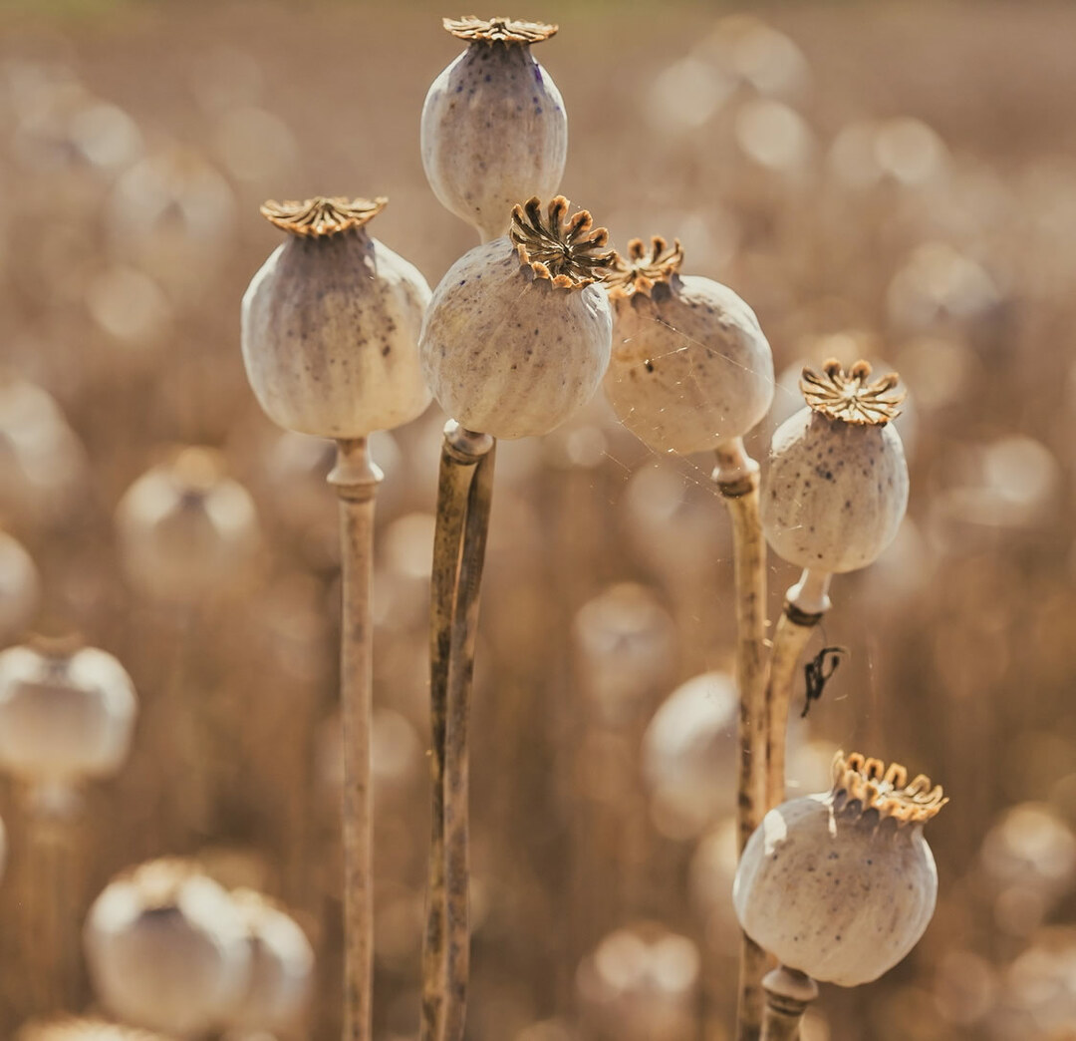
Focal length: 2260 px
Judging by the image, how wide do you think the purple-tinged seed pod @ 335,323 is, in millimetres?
36 mm or so.
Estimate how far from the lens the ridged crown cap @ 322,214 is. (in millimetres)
The depth is 448 mm.
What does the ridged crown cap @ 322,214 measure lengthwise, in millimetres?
24 mm.
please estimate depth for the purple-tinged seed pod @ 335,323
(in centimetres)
The depth is 43.7 cm.
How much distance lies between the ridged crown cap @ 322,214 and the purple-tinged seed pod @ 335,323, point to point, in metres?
I get 0.025 m.
